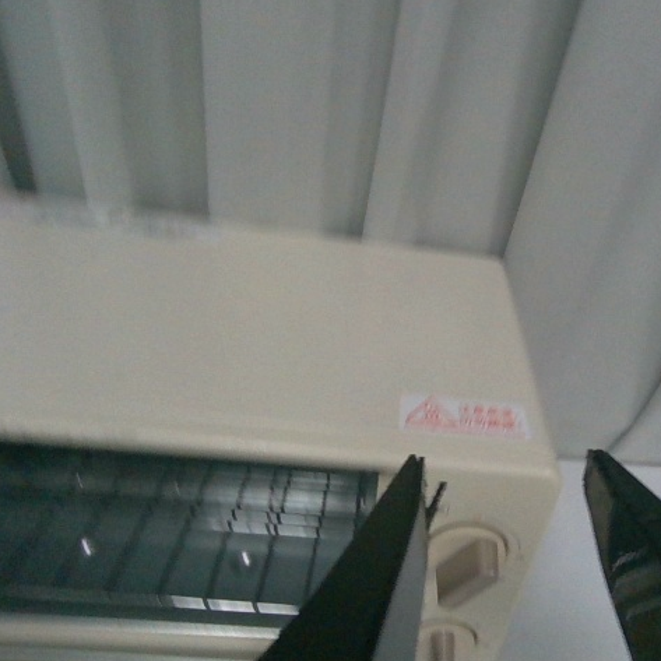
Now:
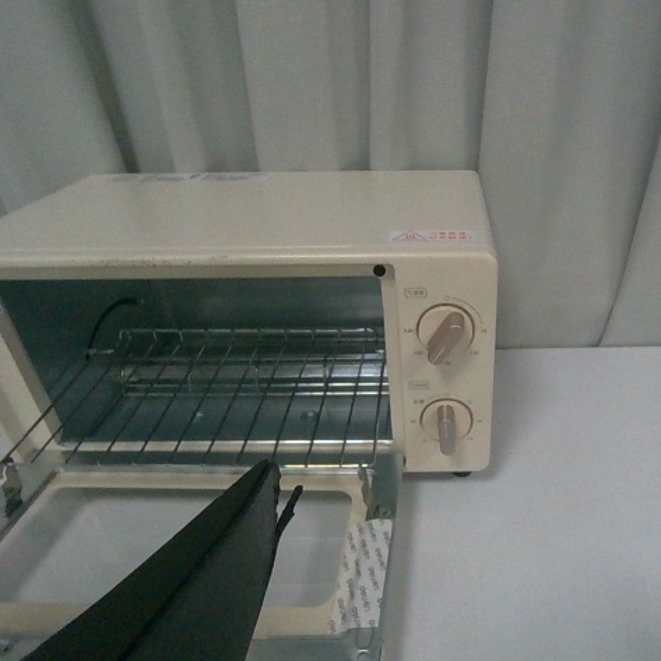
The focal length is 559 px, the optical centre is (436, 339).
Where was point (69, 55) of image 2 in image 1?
out of view
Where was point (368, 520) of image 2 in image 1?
out of view
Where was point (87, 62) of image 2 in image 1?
out of view
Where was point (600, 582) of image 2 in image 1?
out of view
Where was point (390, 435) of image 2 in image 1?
hidden
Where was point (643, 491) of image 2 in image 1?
out of view
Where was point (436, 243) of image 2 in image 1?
[474, 436]
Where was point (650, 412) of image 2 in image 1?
out of view
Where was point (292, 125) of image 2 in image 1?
[264, 164]
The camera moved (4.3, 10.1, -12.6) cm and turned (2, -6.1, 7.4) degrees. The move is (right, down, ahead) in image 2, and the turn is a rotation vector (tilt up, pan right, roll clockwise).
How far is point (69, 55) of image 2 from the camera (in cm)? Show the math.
Same point in image 1: out of view, so can't triangulate
Depth ≈ 44.3 cm
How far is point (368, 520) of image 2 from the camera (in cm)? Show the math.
Same point in image 1: out of view, so can't triangulate
Depth ≈ 36.2 cm
